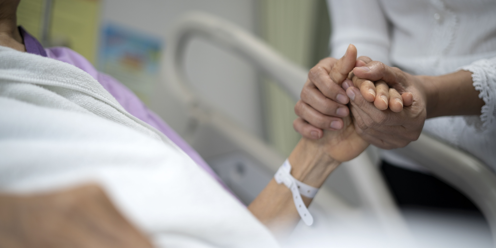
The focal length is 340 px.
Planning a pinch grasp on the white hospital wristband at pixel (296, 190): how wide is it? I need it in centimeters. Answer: 2.3 cm.
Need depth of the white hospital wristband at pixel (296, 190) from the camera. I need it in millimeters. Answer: 429 mm.
